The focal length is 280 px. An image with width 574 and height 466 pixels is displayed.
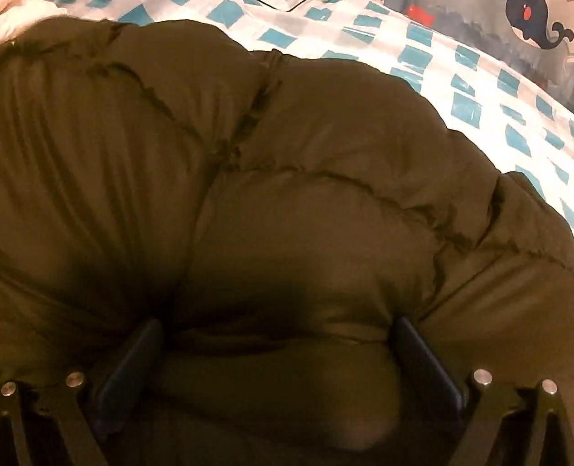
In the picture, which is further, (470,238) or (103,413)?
(470,238)

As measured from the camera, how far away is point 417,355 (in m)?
0.085

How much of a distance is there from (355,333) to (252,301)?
0.042m

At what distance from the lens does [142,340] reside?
87 mm

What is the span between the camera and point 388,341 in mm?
107

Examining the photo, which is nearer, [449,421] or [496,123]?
[449,421]

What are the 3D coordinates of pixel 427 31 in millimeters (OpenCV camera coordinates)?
(311, -445, 433)

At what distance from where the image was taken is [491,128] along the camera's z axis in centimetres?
34.2

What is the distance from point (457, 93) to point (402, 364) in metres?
0.474

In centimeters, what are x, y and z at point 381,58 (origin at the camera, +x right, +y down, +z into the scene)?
(16.2, -29.9, 38.9)

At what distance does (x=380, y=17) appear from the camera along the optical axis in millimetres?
446

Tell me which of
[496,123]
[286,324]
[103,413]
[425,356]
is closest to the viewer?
[103,413]

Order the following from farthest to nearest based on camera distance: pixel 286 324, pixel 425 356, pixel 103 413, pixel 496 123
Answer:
pixel 496 123, pixel 286 324, pixel 425 356, pixel 103 413

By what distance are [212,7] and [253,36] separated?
9.8 centimetres

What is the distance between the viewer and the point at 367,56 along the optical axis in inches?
15.28

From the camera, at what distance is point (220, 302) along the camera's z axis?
0.104 m

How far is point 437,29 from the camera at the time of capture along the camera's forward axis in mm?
576

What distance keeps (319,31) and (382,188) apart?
446mm

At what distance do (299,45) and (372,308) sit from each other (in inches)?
17.53

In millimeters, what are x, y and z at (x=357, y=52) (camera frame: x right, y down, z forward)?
(121, -308, 392)

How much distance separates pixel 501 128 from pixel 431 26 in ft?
1.624

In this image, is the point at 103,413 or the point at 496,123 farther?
the point at 496,123

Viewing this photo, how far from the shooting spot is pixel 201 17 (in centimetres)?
35.1
